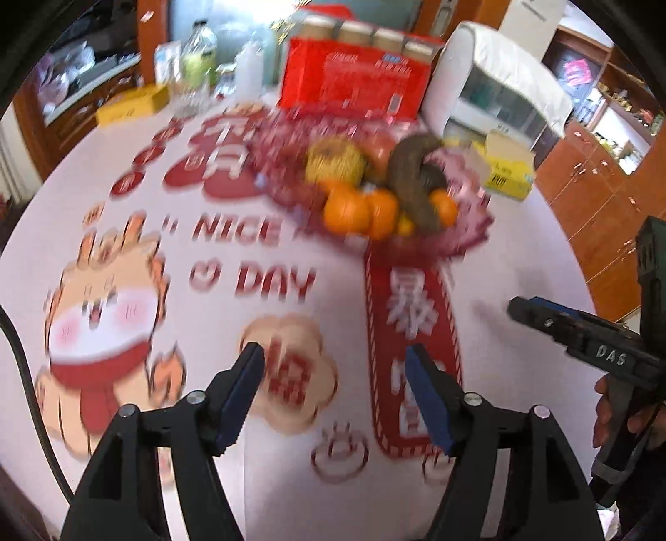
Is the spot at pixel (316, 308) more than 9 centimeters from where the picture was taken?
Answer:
yes
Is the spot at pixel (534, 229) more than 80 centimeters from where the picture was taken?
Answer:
no
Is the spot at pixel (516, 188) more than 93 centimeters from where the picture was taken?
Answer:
no
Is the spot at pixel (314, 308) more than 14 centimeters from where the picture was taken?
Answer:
yes
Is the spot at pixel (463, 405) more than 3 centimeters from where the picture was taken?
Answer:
yes
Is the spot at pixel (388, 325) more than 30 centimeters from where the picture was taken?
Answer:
no
